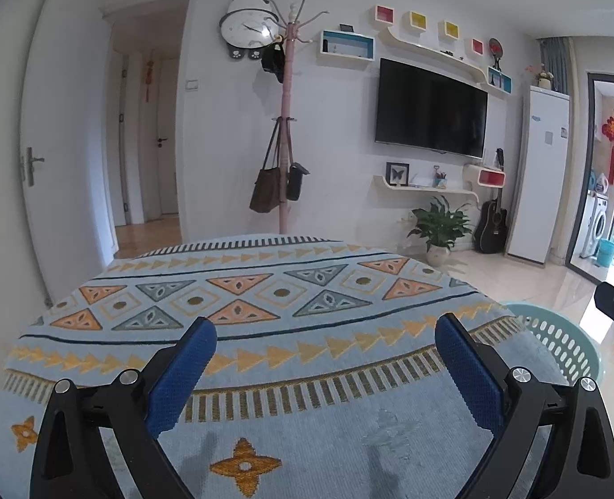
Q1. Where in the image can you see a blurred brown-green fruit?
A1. The camera can't see the blurred brown-green fruit from here.

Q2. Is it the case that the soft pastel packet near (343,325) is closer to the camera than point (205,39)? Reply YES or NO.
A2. I don't see a soft pastel packet.

